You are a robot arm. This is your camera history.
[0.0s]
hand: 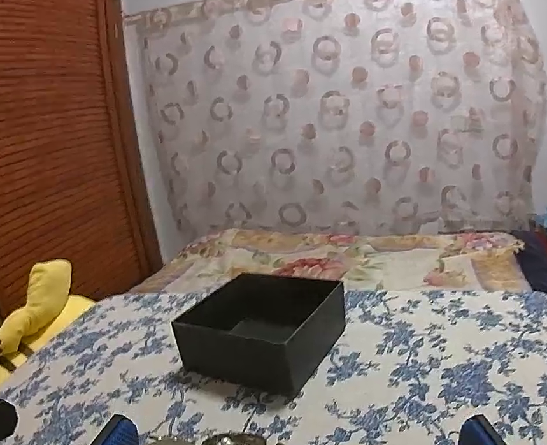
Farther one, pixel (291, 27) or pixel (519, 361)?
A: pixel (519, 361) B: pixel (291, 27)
B
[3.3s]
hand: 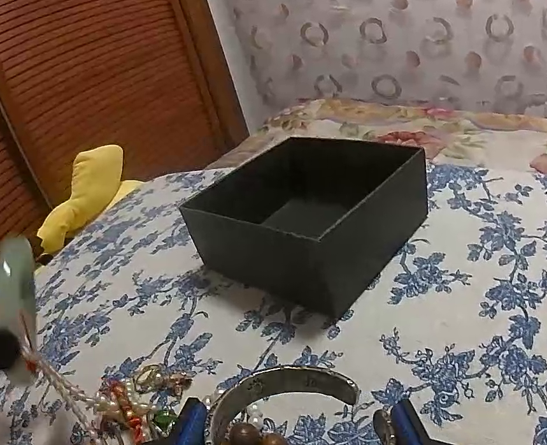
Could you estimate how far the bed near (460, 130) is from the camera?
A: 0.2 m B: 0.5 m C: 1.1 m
C
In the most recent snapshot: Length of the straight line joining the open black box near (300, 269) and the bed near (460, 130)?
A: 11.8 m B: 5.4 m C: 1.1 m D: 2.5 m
C
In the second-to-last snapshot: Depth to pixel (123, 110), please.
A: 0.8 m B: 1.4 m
B
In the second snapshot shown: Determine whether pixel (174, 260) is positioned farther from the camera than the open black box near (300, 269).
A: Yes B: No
A
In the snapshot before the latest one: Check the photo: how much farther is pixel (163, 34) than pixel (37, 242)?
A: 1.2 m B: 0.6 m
A
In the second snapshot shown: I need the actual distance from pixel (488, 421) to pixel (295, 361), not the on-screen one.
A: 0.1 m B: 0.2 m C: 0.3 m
A
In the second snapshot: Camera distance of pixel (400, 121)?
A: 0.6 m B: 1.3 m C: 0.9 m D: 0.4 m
B
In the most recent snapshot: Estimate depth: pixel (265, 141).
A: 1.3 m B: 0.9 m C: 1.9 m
A
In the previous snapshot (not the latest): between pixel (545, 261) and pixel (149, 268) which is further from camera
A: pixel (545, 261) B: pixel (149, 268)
B
